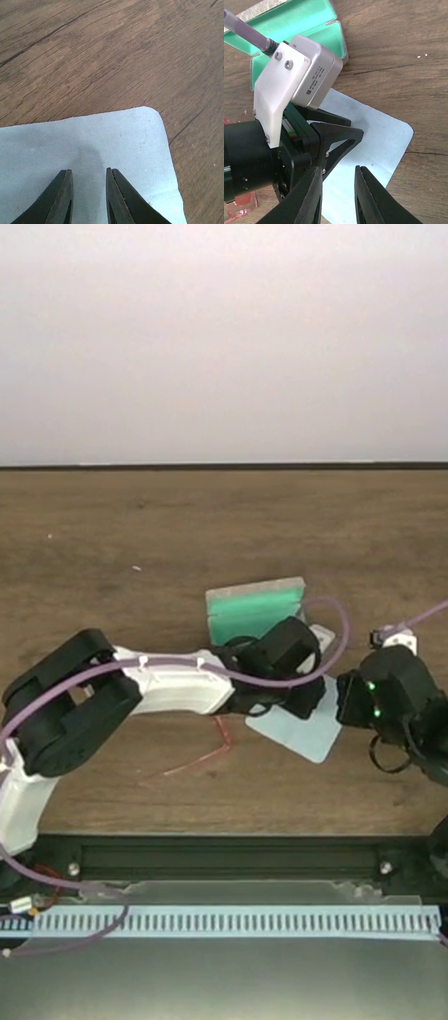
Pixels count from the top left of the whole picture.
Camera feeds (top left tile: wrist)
Seen from the wrist camera, the cloth at pixel (54,154) sits off the gripper axis vertically, at 9 mm up.
The remaining forward travel before the fingers are even with the cloth at pixel (54,154) is 10 mm.
The arm's lateral step to align the jaws with the cloth at pixel (54,154) is 19 mm to the left.
